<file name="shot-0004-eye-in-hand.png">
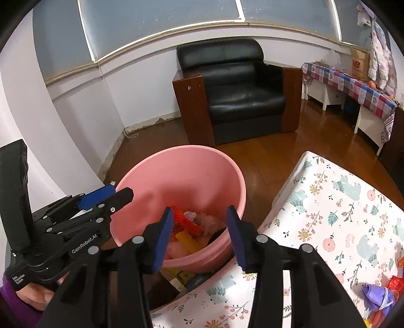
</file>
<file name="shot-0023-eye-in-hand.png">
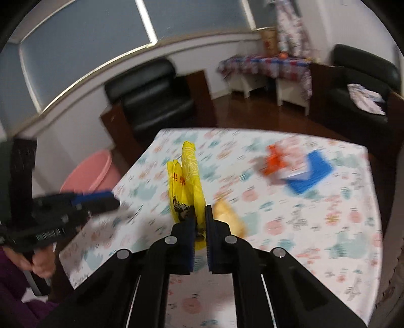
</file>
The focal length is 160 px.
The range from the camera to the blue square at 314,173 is 7.6 inches.
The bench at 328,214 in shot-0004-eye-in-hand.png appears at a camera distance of 6.7 inches.
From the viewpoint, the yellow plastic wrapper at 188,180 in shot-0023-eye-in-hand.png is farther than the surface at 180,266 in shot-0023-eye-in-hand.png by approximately 2.6 inches.
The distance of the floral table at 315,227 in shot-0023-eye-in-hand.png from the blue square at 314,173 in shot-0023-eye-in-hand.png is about 3.4 inches.
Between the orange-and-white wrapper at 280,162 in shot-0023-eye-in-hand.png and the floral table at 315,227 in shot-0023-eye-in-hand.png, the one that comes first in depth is the floral table.
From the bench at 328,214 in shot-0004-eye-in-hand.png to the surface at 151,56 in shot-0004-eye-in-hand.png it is 67.2 inches.
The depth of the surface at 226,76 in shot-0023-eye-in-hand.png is 72.7 inches.
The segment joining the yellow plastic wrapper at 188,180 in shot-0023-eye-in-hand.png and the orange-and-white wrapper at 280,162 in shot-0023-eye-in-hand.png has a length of 5.3 inches.
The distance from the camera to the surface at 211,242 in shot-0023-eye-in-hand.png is 3.1 inches.
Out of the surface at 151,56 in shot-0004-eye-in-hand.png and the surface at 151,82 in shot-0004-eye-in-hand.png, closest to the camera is the surface at 151,56 in shot-0004-eye-in-hand.png.
